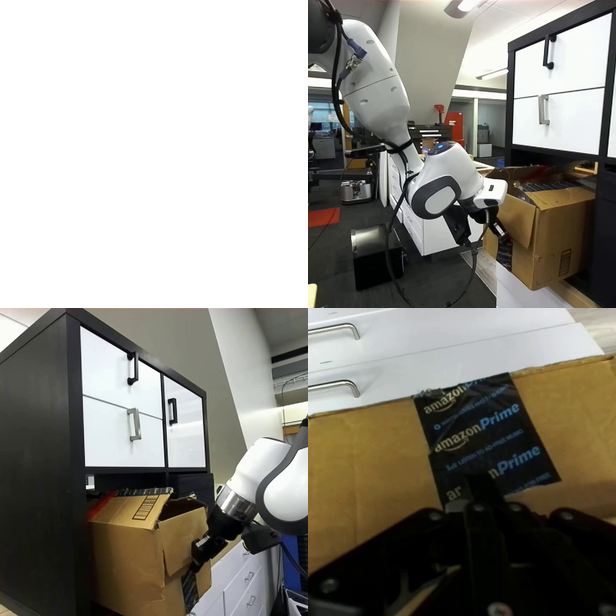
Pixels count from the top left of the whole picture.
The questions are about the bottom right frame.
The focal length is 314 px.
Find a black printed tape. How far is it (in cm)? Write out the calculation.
Position in the image: (480, 432)
Opposite edges: (430, 452), (533, 426)
Apparent size = sqrt((533 - 430)^2 + (452 - 426)^2) = 106 px
Actual size ≈ 6.1 cm
Distance = focal length * actual size / apparent size = 314 * 6.1 / 106 = 18.1 cm
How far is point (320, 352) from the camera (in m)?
0.513
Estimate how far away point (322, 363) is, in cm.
49.5
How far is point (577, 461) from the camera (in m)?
0.167
